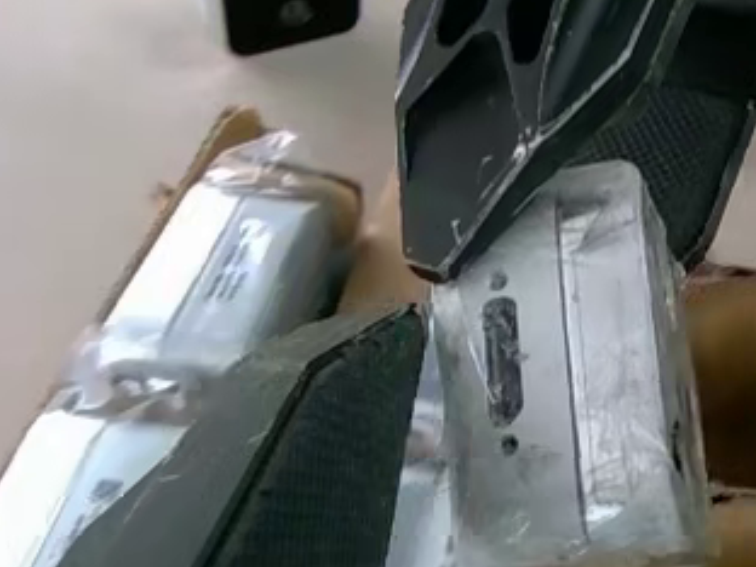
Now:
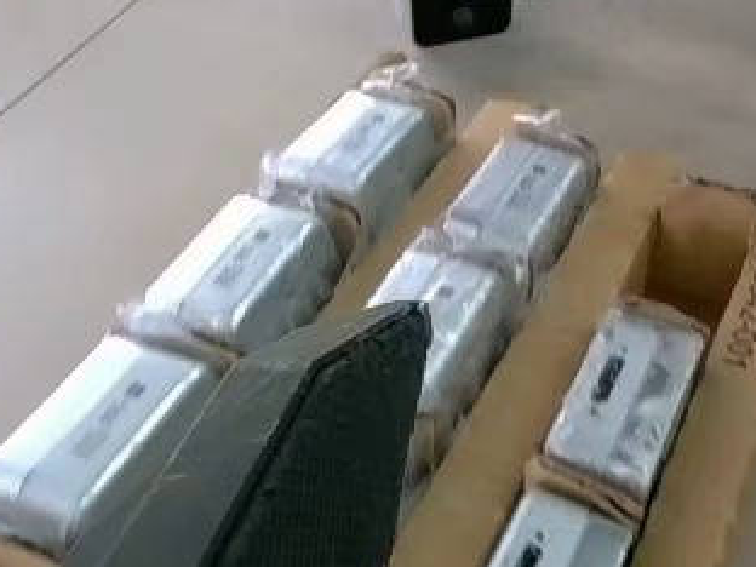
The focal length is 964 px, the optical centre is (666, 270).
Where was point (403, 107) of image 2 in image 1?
[286, 206]
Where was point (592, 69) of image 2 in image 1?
hidden
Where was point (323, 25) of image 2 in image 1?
[94, 58]
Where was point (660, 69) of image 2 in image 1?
hidden
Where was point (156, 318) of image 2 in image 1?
out of view
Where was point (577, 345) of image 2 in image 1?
hidden
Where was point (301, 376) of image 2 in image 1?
on the gripper
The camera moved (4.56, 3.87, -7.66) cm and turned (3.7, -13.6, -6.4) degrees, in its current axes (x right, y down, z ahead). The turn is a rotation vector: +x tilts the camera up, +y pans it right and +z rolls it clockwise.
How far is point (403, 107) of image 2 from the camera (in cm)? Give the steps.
Same point in image 1: (286, 206)
Lens distortion: small
With the camera's turn undone = (286, 206) rotated by (-3.7, 13.6, 6.4) degrees = (538, 243)
Parallax in y = 243 - 107 = 136 px
Pixels from centre = 243 - 270 = -27 px
Depth = (focal length · move down - pixels from centre · move ahead) / parallax = (964 · 3.87 - (-27) · (-7.66)) / 136 = (3730.68 - 206.82) / 136 = 3523.86 / 136 = 25.9 cm
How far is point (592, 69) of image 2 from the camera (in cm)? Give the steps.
Same point in image 1: hidden, so can't triangulate
Depth by eye ≈ 34.3 cm
